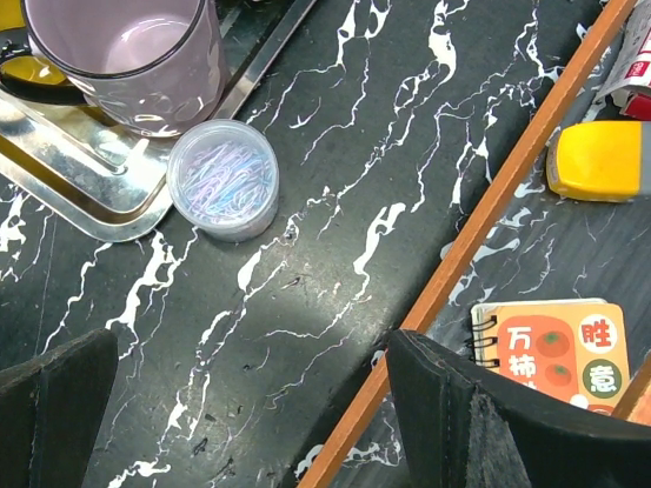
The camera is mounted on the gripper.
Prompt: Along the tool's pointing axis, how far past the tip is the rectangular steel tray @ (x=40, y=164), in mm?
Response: Something like 175 millimetres.

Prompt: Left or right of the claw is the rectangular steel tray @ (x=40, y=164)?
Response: left

